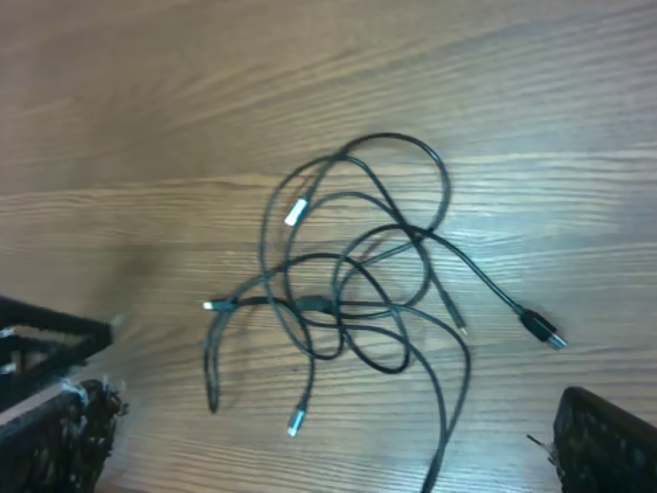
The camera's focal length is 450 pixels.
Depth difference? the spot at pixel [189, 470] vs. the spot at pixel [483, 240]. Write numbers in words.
Eighty-nine millimetres
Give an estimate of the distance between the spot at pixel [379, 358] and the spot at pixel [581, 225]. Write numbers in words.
Two hundred eleven millimetres
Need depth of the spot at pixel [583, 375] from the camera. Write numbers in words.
Three hundred fifty-six millimetres
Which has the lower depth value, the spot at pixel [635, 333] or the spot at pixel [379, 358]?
The spot at pixel [635, 333]
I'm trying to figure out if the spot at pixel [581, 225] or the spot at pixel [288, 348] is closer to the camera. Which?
The spot at pixel [581, 225]
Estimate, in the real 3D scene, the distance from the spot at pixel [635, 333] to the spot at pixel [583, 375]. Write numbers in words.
Fifty-three millimetres
